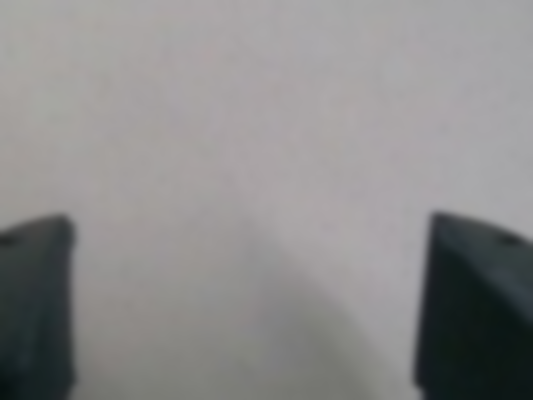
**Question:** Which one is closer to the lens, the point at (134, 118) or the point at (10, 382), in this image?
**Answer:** The point at (10, 382) is nearer.

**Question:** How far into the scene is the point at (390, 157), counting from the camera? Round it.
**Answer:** 15cm.

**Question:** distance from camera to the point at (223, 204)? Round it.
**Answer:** 15cm, roughly.

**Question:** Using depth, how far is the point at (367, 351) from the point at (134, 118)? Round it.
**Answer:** roughly 6cm

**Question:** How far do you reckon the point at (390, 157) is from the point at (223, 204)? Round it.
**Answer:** Close to 3cm.

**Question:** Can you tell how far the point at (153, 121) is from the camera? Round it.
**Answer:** Looks like 15cm.

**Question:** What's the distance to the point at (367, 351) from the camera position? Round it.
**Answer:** That's 15cm.

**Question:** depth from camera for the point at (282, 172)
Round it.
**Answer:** I'd estimate 15cm.

